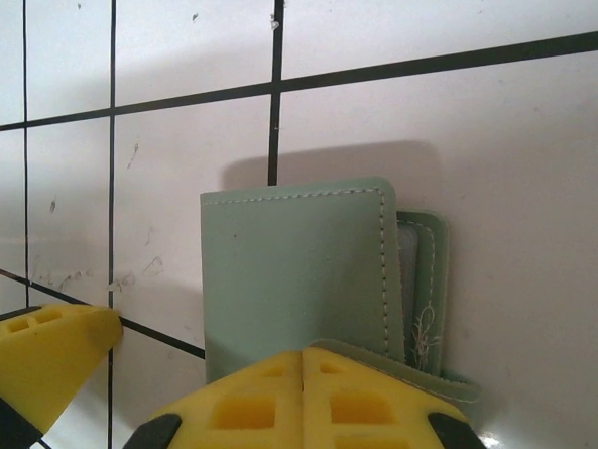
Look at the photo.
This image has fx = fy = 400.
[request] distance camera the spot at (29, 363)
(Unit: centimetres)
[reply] 16.9
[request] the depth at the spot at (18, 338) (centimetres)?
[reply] 16.4
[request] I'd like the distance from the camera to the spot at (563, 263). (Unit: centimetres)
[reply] 8.8
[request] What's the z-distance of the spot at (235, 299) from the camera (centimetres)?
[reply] 11.8
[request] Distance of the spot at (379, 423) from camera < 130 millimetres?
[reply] yes
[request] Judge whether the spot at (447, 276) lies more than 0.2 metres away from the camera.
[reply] no
